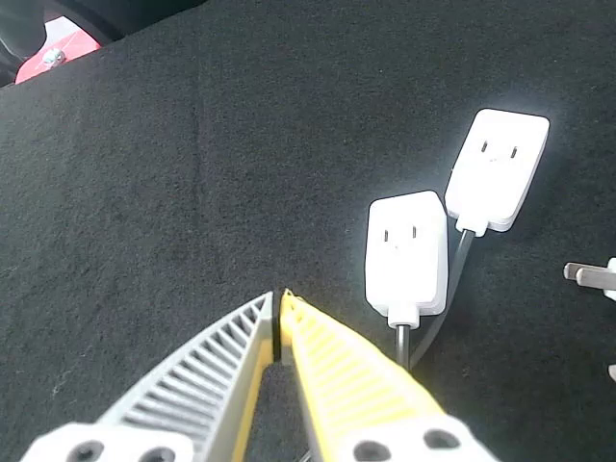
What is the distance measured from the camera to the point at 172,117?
0.30 m

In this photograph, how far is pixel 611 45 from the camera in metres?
0.22

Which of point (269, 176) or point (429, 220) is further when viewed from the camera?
point (269, 176)

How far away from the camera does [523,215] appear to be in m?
0.19

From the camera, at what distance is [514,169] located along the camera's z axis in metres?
0.18

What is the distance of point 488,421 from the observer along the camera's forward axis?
0.514ft

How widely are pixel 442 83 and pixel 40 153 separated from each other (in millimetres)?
285

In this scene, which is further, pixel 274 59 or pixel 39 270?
pixel 274 59

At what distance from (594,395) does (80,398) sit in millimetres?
218

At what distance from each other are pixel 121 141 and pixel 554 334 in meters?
0.28

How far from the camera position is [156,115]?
0.31 metres

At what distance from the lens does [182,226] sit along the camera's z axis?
9.78 inches

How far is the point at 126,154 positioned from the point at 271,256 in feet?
0.47

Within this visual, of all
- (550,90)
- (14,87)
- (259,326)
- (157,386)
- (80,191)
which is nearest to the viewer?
(157,386)

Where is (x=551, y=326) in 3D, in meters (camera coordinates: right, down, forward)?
(0.095, 0.038, 0.166)

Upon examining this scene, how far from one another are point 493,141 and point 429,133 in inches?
1.78

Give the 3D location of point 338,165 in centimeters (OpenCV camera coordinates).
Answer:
(2.1, -3.3, 23.7)

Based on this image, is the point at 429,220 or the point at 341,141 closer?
the point at 429,220

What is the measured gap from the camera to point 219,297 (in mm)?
217

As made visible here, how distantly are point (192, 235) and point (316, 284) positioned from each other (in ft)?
0.27

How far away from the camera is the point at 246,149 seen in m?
0.26

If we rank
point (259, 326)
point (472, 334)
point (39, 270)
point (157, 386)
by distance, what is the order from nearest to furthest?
point (157, 386)
point (259, 326)
point (472, 334)
point (39, 270)

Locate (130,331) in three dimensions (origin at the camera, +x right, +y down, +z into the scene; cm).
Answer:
(-8.6, 5.3, 22.3)
